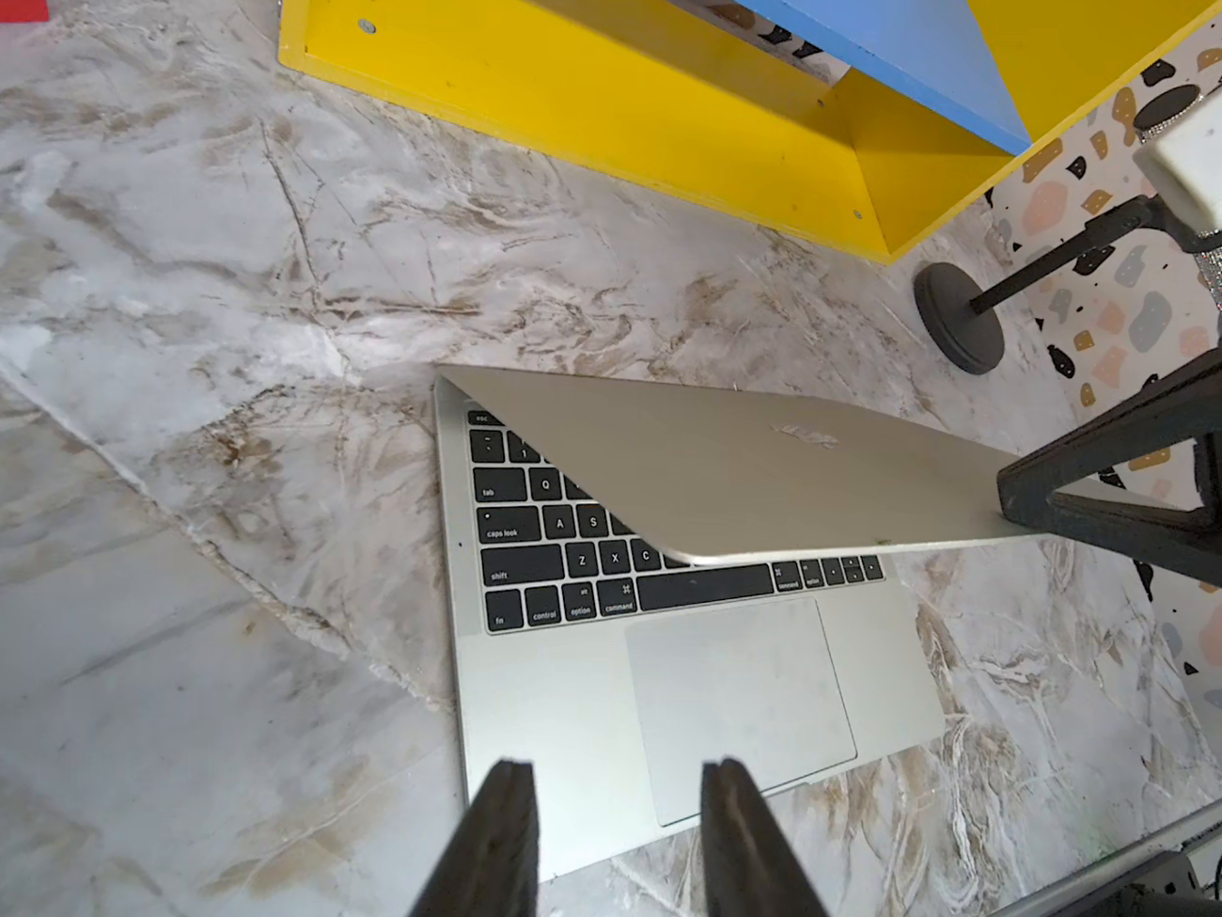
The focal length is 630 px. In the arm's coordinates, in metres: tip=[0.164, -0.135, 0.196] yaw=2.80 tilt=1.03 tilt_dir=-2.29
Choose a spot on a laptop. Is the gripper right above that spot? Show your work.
Laptop: pixel (683, 606)
Spot straight below the gripper: (370, 782)
Gap right in the image ≈ 0.146 m
Gap up in the image ≈ 0.076 m
Image right, in the arm's axes = (cos(yaw), sin(yaw)) = (cos(2.80), sin(2.80)) = (-0.942, 0.335)
Image up, in the arm's axes = (-sin(yaw), cos(yaw)) = (-0.335, -0.942)
Move = gap right × image right + gap up × image up = 0.146 × (-0.942, 0.335) + 0.076 × (-0.335, -0.942) = (-0.163, -0.023) m
Goal = tip + move = (0.164, -0.135) + (-0.163, -0.023) = (0.001, -0.158) m
Distance to move = √((-0.163)² + (-0.023)²) = 0.165 m
Lined up (within 0.02 m)? 0.165 ≥ 0.02, so no
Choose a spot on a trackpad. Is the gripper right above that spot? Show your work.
Trackpad: pixel (734, 680)
Spot straight below the gripper: (370, 782)
Gap right in the image ≈ 0.178 m
Gap up in the image ≈ 0.043 m
Image right, in the arm's axes = (cos(yaw), sin(yaw)) = (cos(2.80), sin(2.80)) = (-0.942, 0.335)
Image up, in the arm's axes = (-sin(yaw), cos(yaw)) = (-0.335, -0.942)
Move = gap right × image right + gap up × image up = 0.178 × (-0.942, 0.335) + 0.043 × (-0.335, -0.942) = (-0.182, 0.019) m
Goal = tip + move = (0.164, -0.135) + (-0.182, 0.019) = (-0.018, -0.116) m
Distance to move = √((-0.182)² + 0.019²) = 0.183 m
Lined up (within 0.02 m)? 0.183 ≥ 0.02, so no
